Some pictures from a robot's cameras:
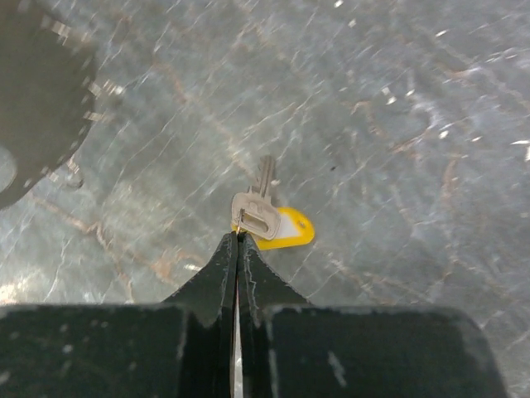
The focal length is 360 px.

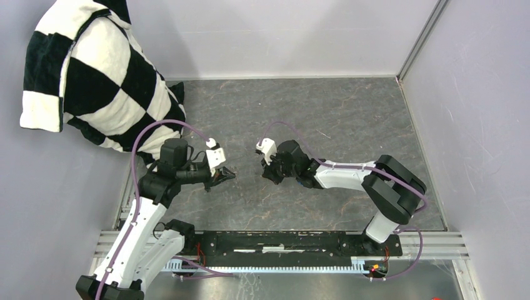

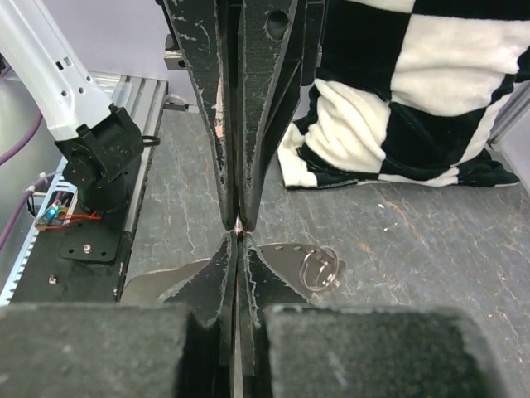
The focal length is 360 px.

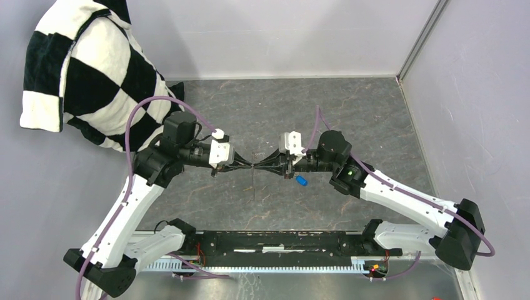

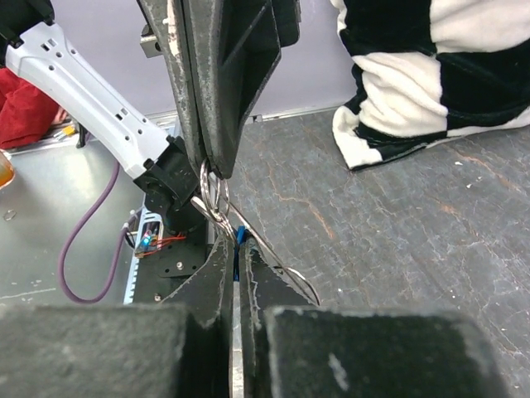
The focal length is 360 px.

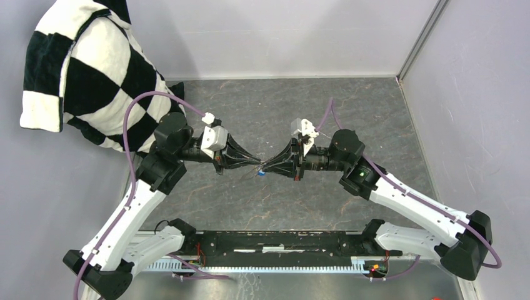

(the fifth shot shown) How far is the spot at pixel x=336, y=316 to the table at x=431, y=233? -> about 51.5 cm
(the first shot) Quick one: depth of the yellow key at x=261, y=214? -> about 15.3 cm
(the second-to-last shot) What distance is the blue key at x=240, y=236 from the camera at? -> about 13.7 cm
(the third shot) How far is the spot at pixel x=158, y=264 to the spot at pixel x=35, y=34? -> about 28.4 cm
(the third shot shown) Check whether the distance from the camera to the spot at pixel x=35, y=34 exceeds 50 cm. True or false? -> false
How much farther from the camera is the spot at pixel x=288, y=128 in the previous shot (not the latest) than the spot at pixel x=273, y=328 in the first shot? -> 64.8 cm
